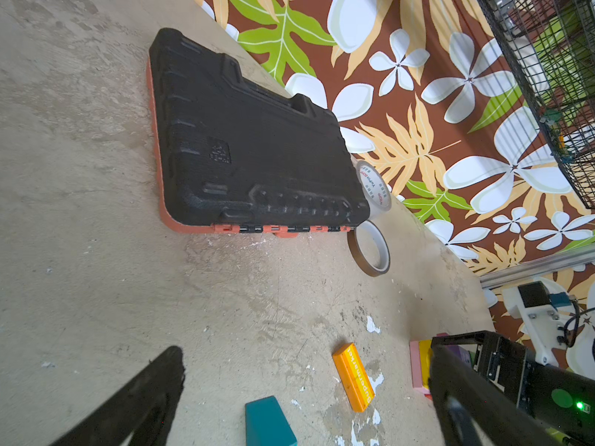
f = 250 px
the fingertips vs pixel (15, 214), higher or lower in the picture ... lower
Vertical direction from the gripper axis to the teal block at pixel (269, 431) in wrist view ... down
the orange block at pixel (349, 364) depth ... 10.9 in
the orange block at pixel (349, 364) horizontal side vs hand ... right
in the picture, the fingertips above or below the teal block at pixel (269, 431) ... above
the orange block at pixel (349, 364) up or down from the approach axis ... down
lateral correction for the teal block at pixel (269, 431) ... left
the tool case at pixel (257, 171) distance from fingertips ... 7.1 in
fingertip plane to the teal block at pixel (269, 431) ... 1.7 in
